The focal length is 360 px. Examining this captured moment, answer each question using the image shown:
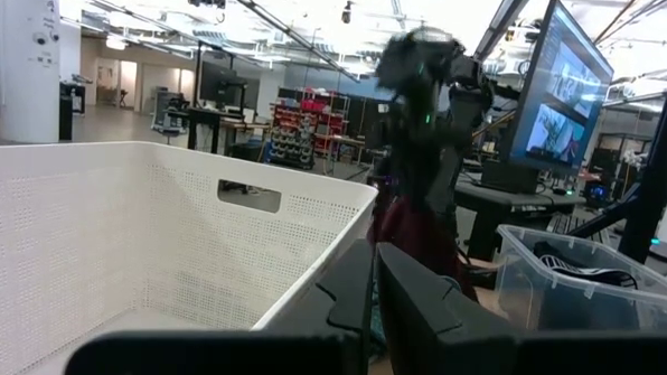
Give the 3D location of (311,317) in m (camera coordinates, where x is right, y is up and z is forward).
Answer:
(-0.004, -0.023, 0.063)

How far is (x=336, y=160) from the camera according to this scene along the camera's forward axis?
4989mm

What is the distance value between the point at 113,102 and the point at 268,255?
5710 millimetres

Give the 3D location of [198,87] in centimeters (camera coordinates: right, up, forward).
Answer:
(-133.5, 98.5, 361.9)

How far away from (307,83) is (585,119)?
4.388m

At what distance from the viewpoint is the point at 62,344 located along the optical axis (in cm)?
35.4

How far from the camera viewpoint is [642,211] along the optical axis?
2.048 feet

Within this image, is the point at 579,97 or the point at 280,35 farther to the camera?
the point at 280,35

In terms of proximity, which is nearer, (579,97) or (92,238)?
(92,238)

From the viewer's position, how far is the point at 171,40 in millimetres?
5049

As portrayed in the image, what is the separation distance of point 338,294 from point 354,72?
17.543 ft

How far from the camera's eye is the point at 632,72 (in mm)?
4037

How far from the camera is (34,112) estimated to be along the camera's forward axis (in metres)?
3.567

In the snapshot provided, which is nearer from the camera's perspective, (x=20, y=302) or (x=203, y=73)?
(x=20, y=302)

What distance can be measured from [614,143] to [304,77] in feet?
13.258

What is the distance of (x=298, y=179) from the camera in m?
0.398

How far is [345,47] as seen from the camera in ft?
16.716
